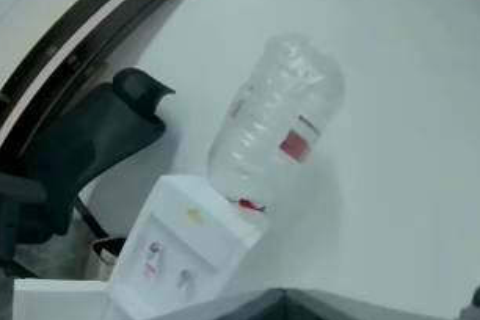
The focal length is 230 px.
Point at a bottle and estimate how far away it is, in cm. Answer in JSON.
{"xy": [280, 115], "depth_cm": 55.4}
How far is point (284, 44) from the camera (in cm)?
55.9
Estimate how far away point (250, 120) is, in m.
0.575
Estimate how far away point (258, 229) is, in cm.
60.9
